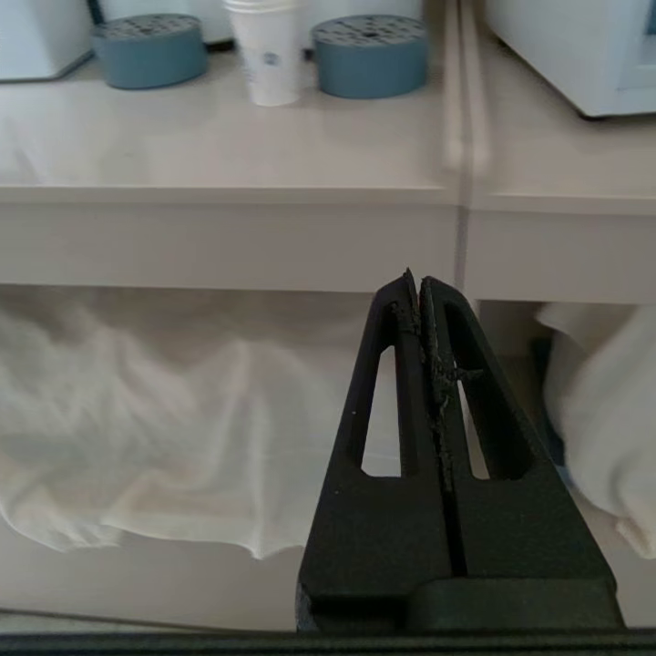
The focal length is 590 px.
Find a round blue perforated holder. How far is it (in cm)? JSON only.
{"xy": [372, 48], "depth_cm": 55.5}
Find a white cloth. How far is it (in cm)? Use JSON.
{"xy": [141, 402], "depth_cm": 77.6}
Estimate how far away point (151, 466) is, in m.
0.820
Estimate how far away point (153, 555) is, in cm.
86.6
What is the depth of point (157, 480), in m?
0.811
